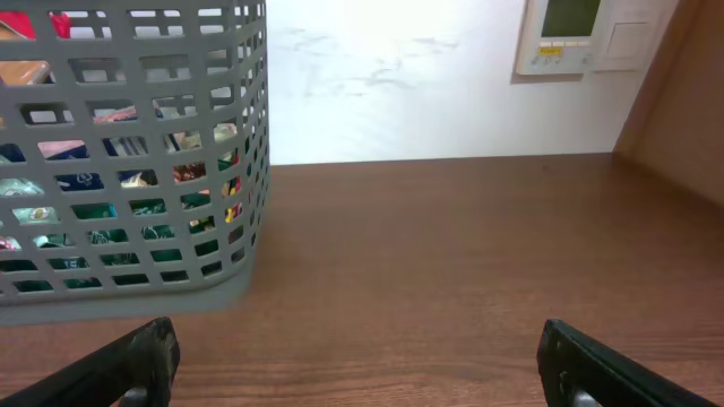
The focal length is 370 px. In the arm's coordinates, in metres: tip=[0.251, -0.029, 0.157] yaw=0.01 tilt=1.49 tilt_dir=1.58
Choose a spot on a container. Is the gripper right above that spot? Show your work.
Container: at (244, 135)
Where the gripper would land: below the picture
Offset right in the picture ≈ -0.087 m
Offset up in the picture ≈ 0.203 m
Picture right, in the arm's axes = (cos(yaw), sin(yaw)) = (cos(0.01), sin(0.01)) = (1.000, 0.010)
Picture up, in the arm's axes = (-sin(yaw), cos(yaw)) = (-0.010, 1.000)
Move = offset right · picture right + offset up · picture up = -0.087 · (1.000, 0.010) + 0.203 · (-0.010, 1.000) = (-0.089, 0.202) m
Target = tip + move = (0.251, -0.029) + (-0.089, 0.202) = (0.162, 0.173) m
Distance to move = √((-0.089)² + 0.202²) = 0.221 m
Lined up (within 0.02 m)? 0.221 ≥ 0.02, so no
